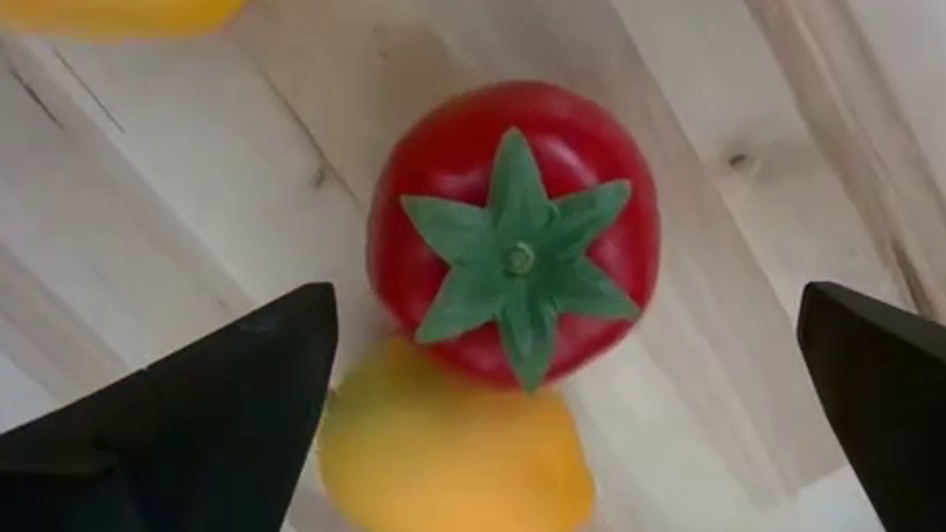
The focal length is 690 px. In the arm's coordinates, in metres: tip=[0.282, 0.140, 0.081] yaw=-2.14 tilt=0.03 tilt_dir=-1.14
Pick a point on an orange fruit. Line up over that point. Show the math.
Orange fruit: at (452, 457)
Spot straight below the gripper: (572, 245)
Offset right in the image ≈ -0.026 m
Offset up in the image ≈ -0.061 m
Image right, in the arm's axes = (cos(yaw), sin(yaw)) = (cos(-2.14), sin(-2.14)) = (-0.539, -0.842)
Image up, in the arm's axes = (-sin(yaw), cos(yaw)) = (0.842, -0.539)
Move = offset right × image right + offset up × image up = -0.026 × (-0.539, -0.842) + (-0.061) × (0.842, -0.539) = (-0.037, 0.055) m
New position = tip + move = (0.282, 0.140) + (-0.037, 0.055) = (0.245, 0.195) m
Distance to move = √((-0.037)² + 0.055²) = 0.066 m
Lined up before the move (within 0.02 m)? 0.066 ≥ 0.02, so no
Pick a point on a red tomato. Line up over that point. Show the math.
Red tomato: at (514, 234)
Spot straight below the gripper: (572, 245)
Offset right in the image ≈ -0.011 m
Offset up in the image ≈ 0.001 m
Image right, in the arm's axes = (cos(yaw), sin(yaw)) = (cos(-2.14), sin(-2.14)) = (-0.539, -0.842)
Image up, in the arm's axes = (-sin(yaw), cos(yaw)) = (0.842, -0.539)
Move = offset right × image right + offset up × image up = -0.011 × (-0.539, -0.842) + 0.001 × (0.842, -0.539) = (0.007, 0.009) m
New position = tip + move = (0.282, 0.140) + (0.007, 0.009) = (0.289, 0.149) m
Distance to move = √(0.007² + 0.009²) = 0.011 m
Lined up before the move (within 0.02 m)? 0.011 < 0.02, so yes
